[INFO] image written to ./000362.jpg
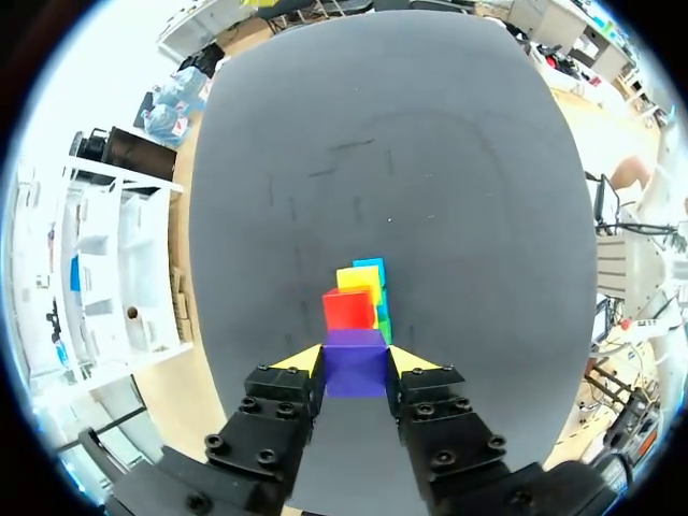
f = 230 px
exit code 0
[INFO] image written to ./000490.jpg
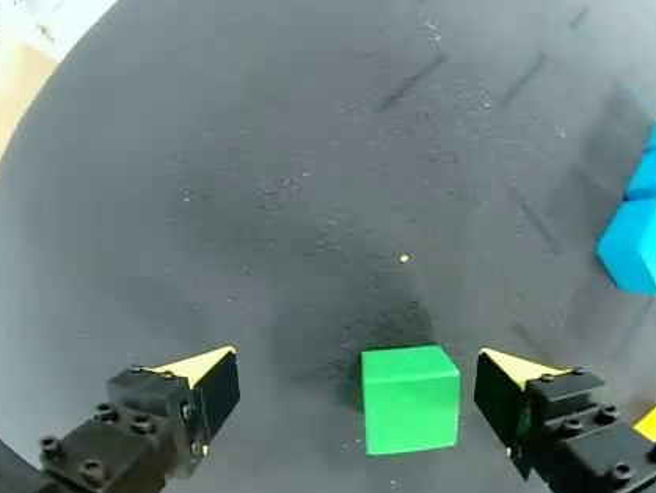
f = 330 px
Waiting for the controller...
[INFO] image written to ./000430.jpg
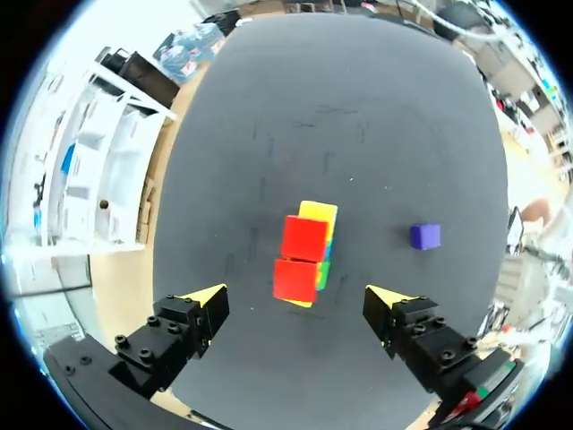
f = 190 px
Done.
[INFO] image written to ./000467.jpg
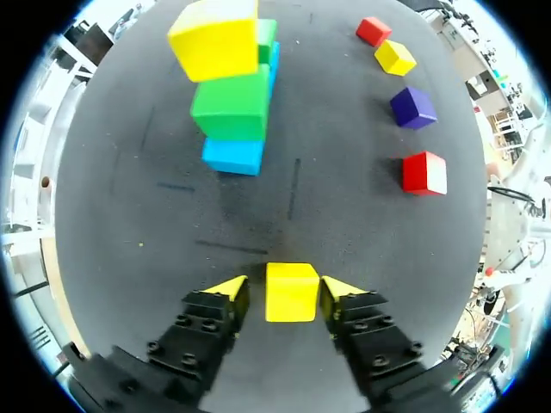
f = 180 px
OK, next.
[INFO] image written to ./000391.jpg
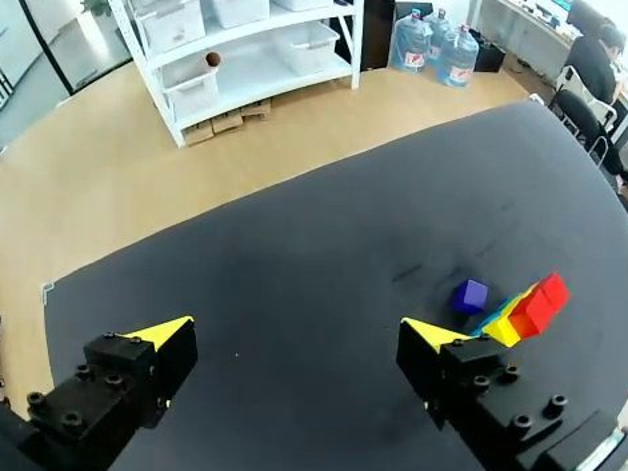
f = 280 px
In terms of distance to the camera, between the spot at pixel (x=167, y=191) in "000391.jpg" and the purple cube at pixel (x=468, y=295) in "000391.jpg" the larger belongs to the spot at pixel (x=167, y=191) in "000391.jpg".
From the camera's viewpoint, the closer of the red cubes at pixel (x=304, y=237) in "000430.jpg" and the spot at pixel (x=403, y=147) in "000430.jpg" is the red cubes at pixel (x=304, y=237) in "000430.jpg".
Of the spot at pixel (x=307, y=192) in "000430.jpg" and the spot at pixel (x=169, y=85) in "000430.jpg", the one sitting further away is the spot at pixel (x=169, y=85) in "000430.jpg".
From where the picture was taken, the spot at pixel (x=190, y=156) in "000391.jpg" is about 131.6 centimeters away.
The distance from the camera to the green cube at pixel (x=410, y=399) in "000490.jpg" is 9.0 centimeters.
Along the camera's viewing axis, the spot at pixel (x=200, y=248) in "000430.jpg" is 27.5 centimeters out.
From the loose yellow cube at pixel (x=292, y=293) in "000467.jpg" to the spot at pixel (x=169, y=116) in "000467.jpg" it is 15.9 centimeters.
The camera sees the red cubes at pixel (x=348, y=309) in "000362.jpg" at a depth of 15.1 centimeters.
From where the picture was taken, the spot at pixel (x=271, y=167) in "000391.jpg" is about 127.5 centimeters away.
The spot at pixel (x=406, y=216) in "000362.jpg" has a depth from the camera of 25.7 centimeters.
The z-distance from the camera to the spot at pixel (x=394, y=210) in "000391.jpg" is 36.1 centimeters.
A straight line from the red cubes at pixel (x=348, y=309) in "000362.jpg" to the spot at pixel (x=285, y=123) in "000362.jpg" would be 29.4 centimeters long.
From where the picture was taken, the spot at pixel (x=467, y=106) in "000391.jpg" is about 148.3 centimeters away.
